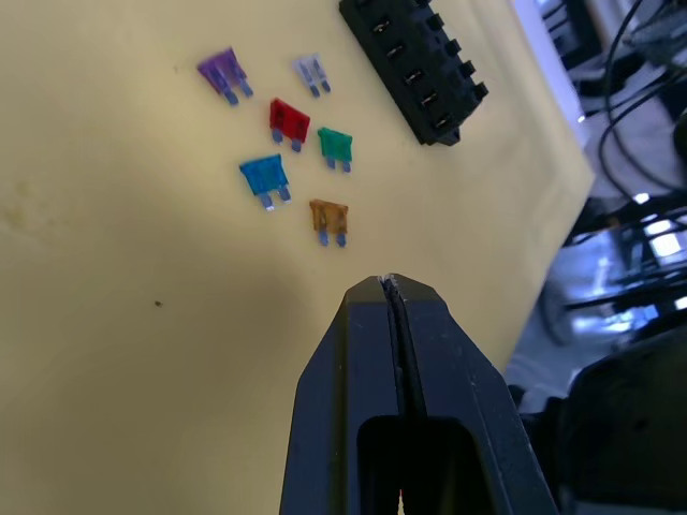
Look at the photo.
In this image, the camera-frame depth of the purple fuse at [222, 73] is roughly 6.6 in.
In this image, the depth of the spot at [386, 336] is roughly 2.7 in.
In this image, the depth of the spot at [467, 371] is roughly 2.6 in.
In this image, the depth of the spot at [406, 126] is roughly 10.3 in.
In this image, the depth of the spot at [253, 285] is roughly 5.8 in.
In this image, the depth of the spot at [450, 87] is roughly 9.5 in.
